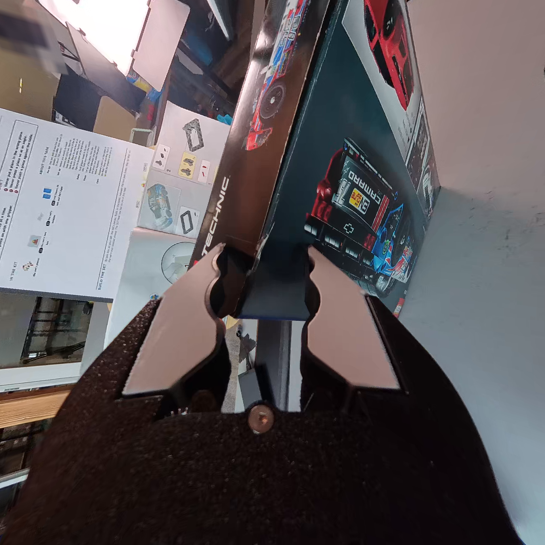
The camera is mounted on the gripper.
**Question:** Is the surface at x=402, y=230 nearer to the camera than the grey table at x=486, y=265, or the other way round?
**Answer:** surface at x=402, y=230

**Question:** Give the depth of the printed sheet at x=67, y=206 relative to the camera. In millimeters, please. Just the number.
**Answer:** 379

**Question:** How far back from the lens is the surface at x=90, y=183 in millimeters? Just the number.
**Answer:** 392

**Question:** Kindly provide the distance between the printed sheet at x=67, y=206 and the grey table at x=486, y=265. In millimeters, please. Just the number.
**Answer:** 673

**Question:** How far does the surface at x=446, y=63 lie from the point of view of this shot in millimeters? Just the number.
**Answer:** 433

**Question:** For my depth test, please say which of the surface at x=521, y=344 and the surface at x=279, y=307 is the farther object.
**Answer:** surface at x=521, y=344

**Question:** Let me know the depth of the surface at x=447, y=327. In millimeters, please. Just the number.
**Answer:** 366

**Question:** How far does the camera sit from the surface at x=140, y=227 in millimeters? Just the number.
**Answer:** 403

